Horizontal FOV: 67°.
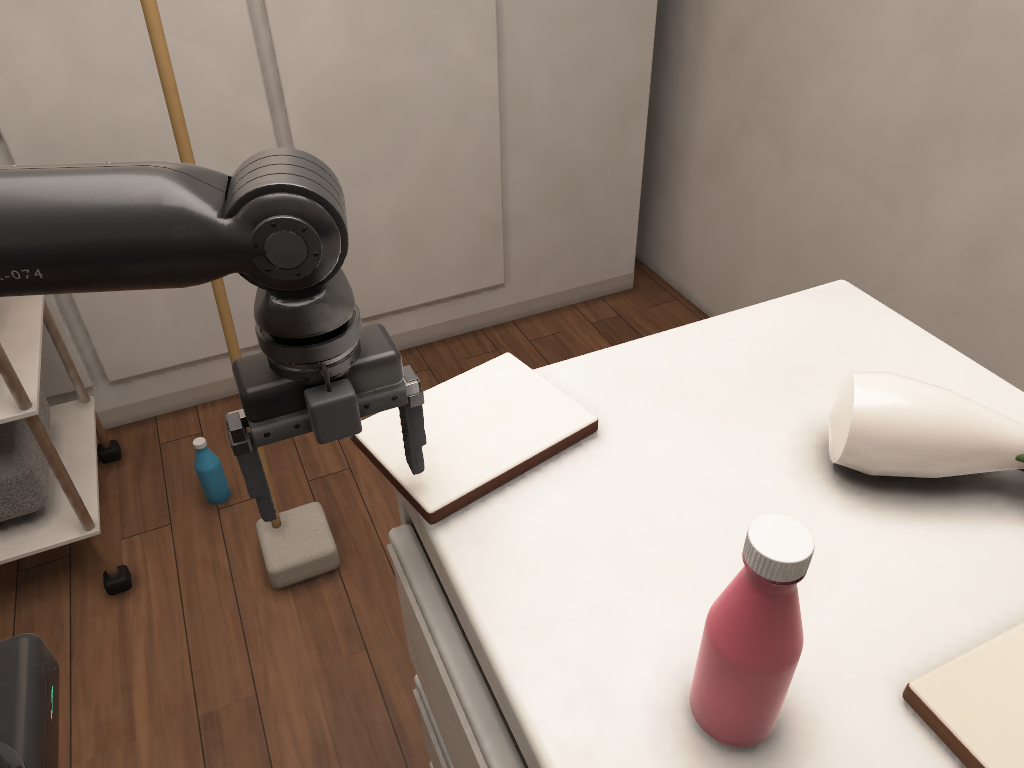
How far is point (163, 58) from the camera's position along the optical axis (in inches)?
50.45

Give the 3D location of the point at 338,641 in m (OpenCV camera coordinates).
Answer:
(-0.421, 0.624, 1.874)

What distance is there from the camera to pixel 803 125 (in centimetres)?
226.3

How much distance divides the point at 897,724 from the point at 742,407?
322mm

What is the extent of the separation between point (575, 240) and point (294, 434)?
243.9 centimetres

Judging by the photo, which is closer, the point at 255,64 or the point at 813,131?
the point at 255,64

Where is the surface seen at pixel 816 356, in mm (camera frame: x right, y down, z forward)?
(322, -29, 817)

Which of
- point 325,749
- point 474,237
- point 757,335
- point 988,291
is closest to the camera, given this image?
point 757,335

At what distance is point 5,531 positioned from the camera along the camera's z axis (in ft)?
6.143

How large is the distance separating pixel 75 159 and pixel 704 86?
1941 millimetres

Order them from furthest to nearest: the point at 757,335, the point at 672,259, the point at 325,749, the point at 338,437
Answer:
the point at 672,259, the point at 325,749, the point at 757,335, the point at 338,437

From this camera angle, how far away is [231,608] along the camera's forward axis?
77.00 inches

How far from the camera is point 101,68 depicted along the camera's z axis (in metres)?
1.936

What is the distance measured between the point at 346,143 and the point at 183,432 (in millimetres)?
1059

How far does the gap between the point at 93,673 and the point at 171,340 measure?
39.95 inches

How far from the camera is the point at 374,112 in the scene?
2.283m

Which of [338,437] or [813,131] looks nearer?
[338,437]

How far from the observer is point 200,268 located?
0.446 m

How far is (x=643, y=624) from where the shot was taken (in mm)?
563

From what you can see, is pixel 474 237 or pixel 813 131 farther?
pixel 474 237

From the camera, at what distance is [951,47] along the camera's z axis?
5.850ft

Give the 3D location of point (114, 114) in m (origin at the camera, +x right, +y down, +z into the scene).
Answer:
(-1.031, -0.699, 2.004)

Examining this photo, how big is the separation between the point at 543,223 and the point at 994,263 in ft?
4.691
